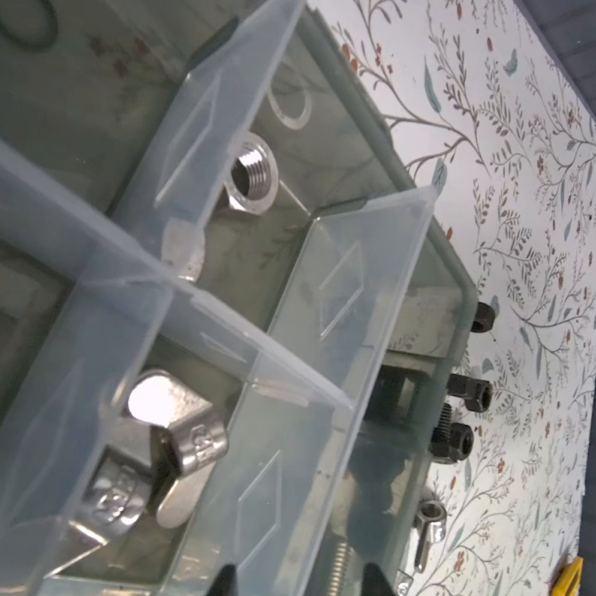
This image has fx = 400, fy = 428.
Based on the hand-eye camera, up or down to aim at the containers seen at (207, 309)?
up
Is the gripper more to the left than the containers seen at (207, 309) is? Return a boolean.
False
What's the remaining forward stroke to the containers seen at (207, 309), in millimeters? Number only.
15
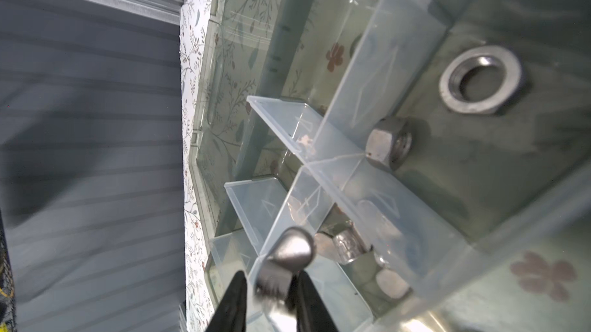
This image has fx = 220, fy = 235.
Based on the hand-eye camera, up or down to aim at the hex nut seen at (388, 143)?
up
Is the gripper more to the left than the hex nut seen at (388, 143) is? Return a boolean.
True
What's the remaining forward stroke to the hex nut seen at (388, 143), in millimeters? Number only.
33
